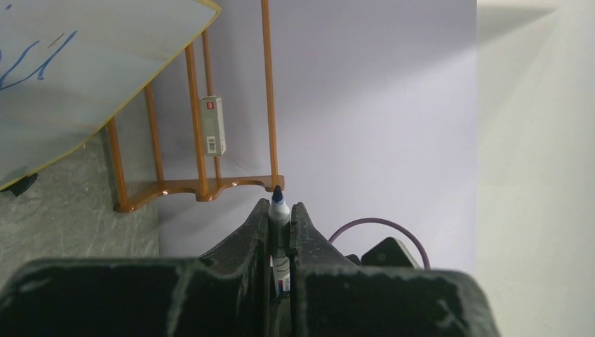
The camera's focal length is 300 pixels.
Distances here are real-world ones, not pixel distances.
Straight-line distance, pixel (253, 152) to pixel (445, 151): 0.517 m.
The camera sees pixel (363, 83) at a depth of 0.806 m.
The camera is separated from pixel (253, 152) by 0.797 m.
